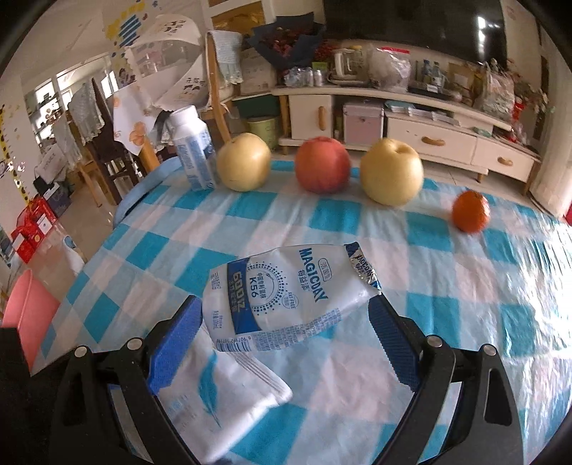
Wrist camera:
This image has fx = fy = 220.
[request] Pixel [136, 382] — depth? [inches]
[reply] 1.8
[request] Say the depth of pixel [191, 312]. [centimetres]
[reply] 9.7
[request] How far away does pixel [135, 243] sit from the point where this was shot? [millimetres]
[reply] 266
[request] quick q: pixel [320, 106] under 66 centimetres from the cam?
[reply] No
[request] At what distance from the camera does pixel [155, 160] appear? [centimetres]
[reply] 117.1
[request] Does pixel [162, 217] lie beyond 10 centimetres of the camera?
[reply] Yes
